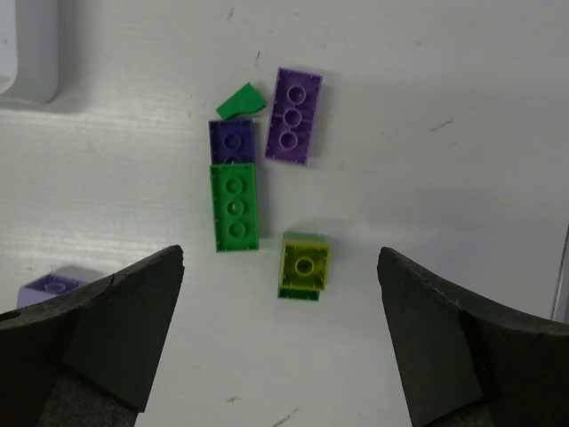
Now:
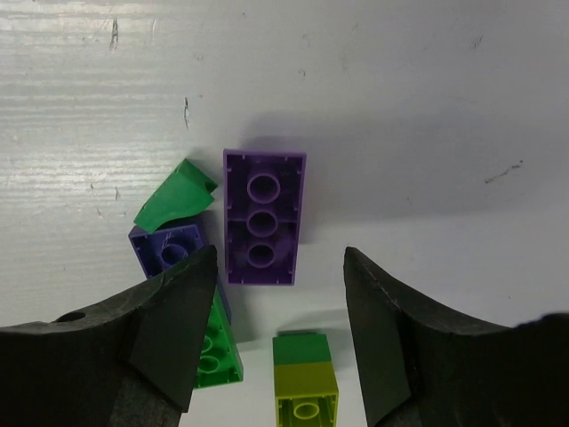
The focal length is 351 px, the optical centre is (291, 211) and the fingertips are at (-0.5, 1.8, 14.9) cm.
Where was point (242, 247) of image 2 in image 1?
[277, 134]
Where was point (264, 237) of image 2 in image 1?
[292, 127]
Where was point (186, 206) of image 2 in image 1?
[248, 105]
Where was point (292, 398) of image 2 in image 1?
[296, 248]
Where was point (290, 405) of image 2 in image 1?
[293, 256]
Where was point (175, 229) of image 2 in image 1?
[238, 122]
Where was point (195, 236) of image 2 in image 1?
[248, 131]
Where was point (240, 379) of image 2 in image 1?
[256, 248]
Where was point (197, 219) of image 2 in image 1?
[251, 122]
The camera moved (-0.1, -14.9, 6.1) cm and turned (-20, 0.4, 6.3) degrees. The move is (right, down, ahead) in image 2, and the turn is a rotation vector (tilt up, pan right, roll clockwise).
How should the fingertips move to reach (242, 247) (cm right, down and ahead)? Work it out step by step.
In image 1: (277, 134)
Lens distortion: small
With the camera's turn undone = (277, 134) rotated by (20, -0.4, -6.3) degrees = (255, -9)
Shift in y = -9 - 247 = -256 px
Pixels from centre = -9 - 211 = -220 px
Depth = (focal length * move down - pixels from centre * move ahead) / shift = (351 * (-14.9) - (-220) * 6.1) / (-256) = (-5229.9 - (-1342)) / (-256) = -3887.9 / (-256) = 15.2 cm
Right of the camera = (x - centre x) * depth / focal length = (242 - 291) * 15.2 / 351 = -2.1 cm
Down from the camera = (y - centre y) * depth / focal length = (247 - 211) * 15.2 / 351 = 1.6 cm
From the fingertips = (right, down, depth) - fingertips = (-2.1, 1.6, 15.2) - (-0.5, 1.8, 14.9) = (-1.6, -0.2, 0.3) cm
If I closed now, would that point be between the fingertips? yes
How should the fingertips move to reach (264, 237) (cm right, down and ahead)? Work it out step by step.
In image 1: (292, 127)
Lens distortion: small
With the camera's turn undone = (292, 127) rotated by (20, -0.4, -6.3) degrees = (271, -20)
Shift in y = -20 - 237 = -257 px
Pixels from centre = -20 - 211 = -231 px
Depth = (focal length * move down - pixels from centre * move ahead) / shift = (351 * (-14.9) - (-231) * 6.1) / (-257) = (-5229.9 - (-1409.1)) / (-257) = -3820.8 / (-257) = 14.9 cm
Right of the camera = (x - centre x) * depth / focal length = (264 - 291) * 14.9 / 351 = -1.1 cm
Down from the camera = (y - centre y) * depth / focal length = (237 - 211) * 14.9 / 351 = 1.1 cm
From the fingertips = (right, down, depth) - fingertips = (-1.1, 1.1, 14.9) - (-0.5, 1.8, 14.9) = (-0.6, -0.7, 0.0) cm
If I closed now, would that point be between the fingertips? maybe
